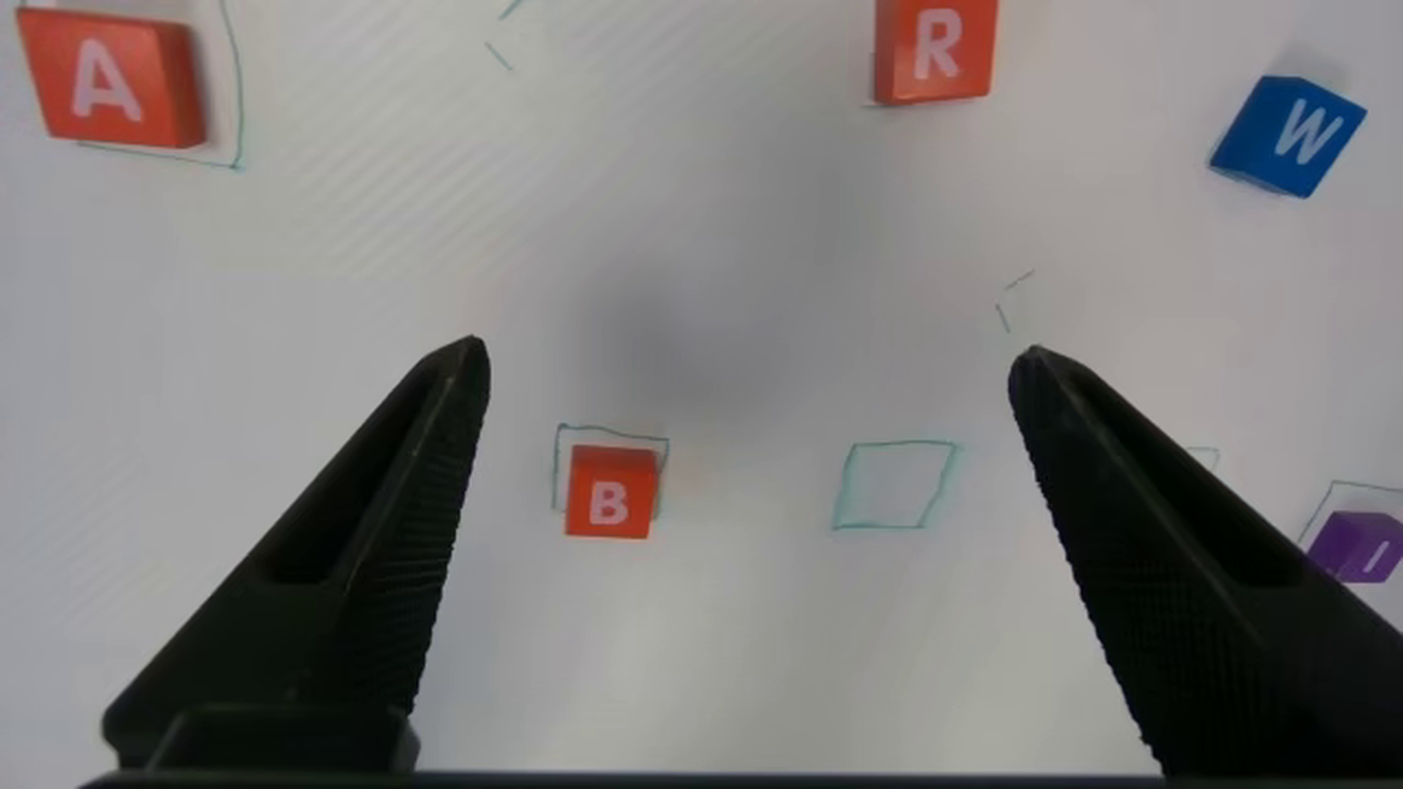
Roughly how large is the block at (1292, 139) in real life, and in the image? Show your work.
Actual span ≈ 3.2 cm
Edge pixels: (1239, 113), (1333, 160)
Span in the image = sqrt((1333 - 1239)^2 + (160 - 113)^2) = 105 px
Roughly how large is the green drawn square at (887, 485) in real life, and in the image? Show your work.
Actual span ≈ 4.4 cm
Edge pixels: (842, 485), (948, 485)
Span in the image = 948 - 842 = 106 px
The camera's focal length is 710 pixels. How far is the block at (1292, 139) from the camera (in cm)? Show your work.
Depth = focal length * actual span / span in the image = 710 * 3.2 / 105 = 21.6 cm
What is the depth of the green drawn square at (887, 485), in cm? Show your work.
Depth = focal length * actual span / span in the image = 710 * 4.4 / 106 = 29.5 cm
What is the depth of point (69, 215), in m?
0.198
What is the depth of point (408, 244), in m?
0.214
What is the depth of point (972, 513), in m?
0.290
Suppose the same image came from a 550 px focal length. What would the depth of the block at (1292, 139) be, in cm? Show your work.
Depth = focal length * actual span / span in the image = 550 * 3.2 / 105 = 16.8 cm
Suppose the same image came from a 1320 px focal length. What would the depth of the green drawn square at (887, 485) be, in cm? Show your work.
Depth = focal length * actual span / span in the image = 1320 * 4.4 / 106 = 54.8 cm
